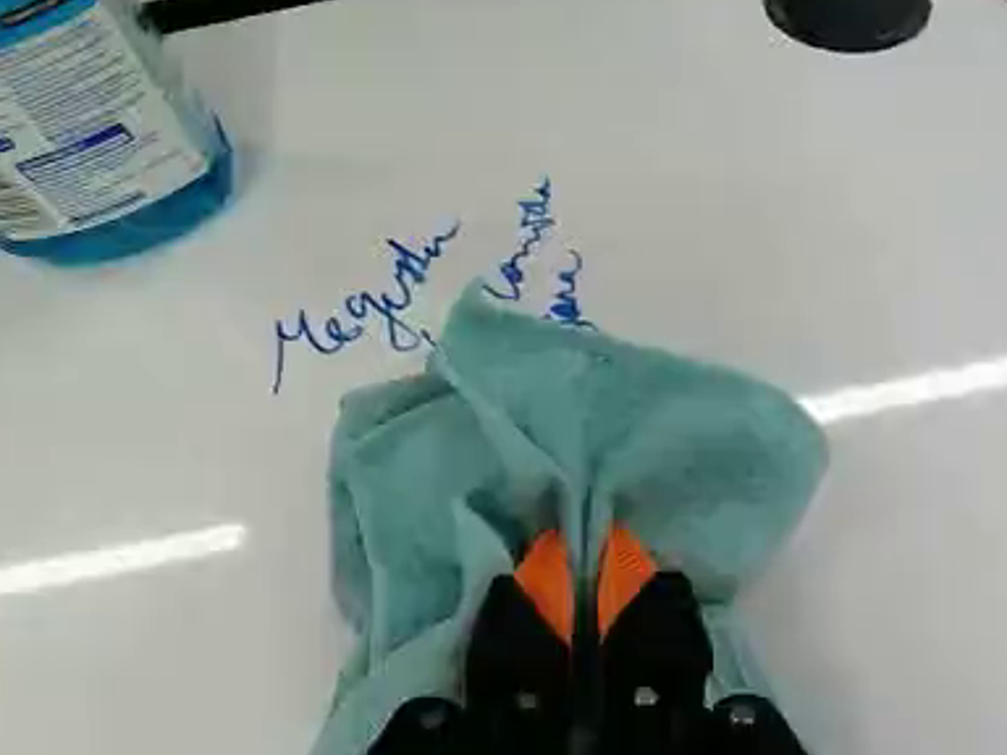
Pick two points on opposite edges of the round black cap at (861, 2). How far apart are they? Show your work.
Physical size ~ 9.1 cm
Edge pixels: (764, 2), (929, 2)
Size in the image = 929 - 764 = 165 px
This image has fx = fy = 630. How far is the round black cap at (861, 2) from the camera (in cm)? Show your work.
Distance from the camera = focal length * physical size / size in the image = 630 * 9.1 / 165 = 34.7 cm
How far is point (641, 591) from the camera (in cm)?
15.7
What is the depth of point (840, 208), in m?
0.287
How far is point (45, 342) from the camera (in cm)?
27.6
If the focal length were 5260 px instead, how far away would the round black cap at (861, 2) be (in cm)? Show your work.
Distance from the camera = focal length * physical size / size in the image = 5260 * 9.1 / 165 = 290.1 cm
